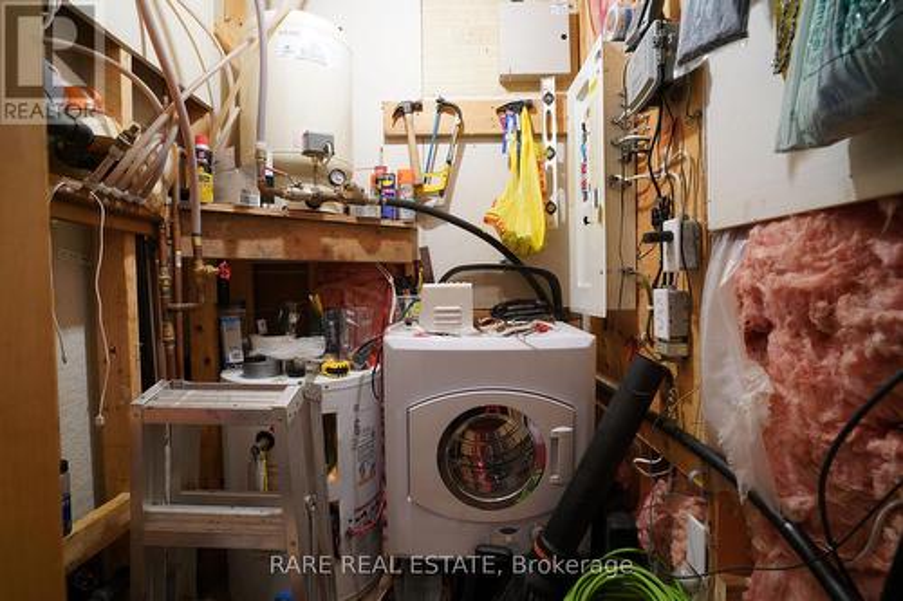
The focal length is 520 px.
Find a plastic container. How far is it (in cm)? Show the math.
Pixel: (204, 168)
Endpoints: (201, 136), (206, 203)
Size in the image = √((206 − 201)² + (203 − 136)²) = 67 px
Real size ≈ 18.7 cm
Distance = focal length × real size ÷ size in the image = 520 × 18.7 ÷ 67 = 145.1 cm
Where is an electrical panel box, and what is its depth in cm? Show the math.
Pixel: (600, 188)
Endpoints: (596, 44), (600, 314)
Size in the image = √((600 − 596)² + (314 − 44)²) = 270 px
Real size ≈ 74.2 cm
Distance = focal length × real size ÷ size in the image = 520 × 74.2 ÷ 270 = 142.9 cm
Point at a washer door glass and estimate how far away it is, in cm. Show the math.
Pixel: (492, 457)
Endpoints: (439, 462), (544, 452)
Size in the image = √((544 − 439)² + (462 − 452)²) = 105 px
Real size ≈ 26.9 cm
Distance = focal length × real size ÷ size in the image = 520 × 26.9 ÷ 105 = 133.2 cm
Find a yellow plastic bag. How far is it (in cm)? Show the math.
Pixel: (521, 199)
Endpoints: (519, 255), (526, 109)
Size in the image = √((526 − 519)² + (255 − 109)²) = 146 px
Real size ≈ 49.7 cm
Distance = focal length × real size ÷ size in the image = 520 × 49.7 ÷ 146 = 177.0 cm
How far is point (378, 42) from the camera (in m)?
1.961
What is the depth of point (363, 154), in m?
1.971
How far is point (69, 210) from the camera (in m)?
1.053
